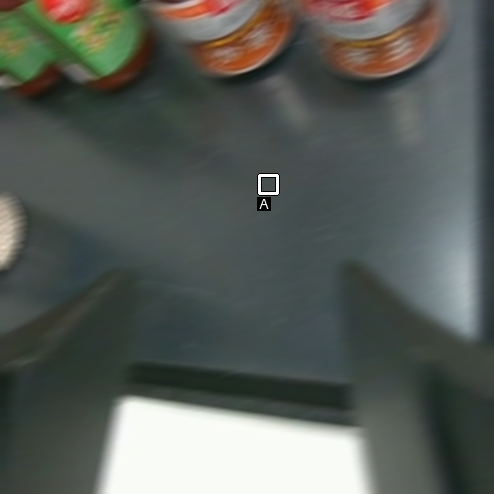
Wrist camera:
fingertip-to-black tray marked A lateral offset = right: 1.2 centimetres
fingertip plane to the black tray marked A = 10.6 centimetres
